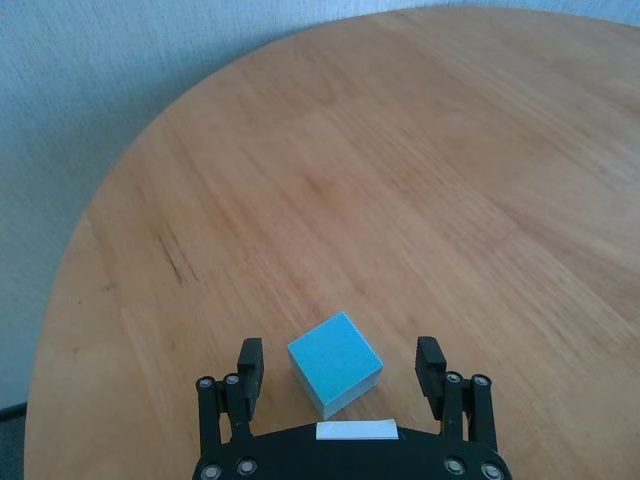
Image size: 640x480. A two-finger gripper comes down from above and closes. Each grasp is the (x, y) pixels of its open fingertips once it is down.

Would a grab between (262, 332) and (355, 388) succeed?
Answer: No

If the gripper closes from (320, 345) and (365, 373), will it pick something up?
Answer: No

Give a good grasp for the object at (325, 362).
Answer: [[285, 405], [377, 342]]

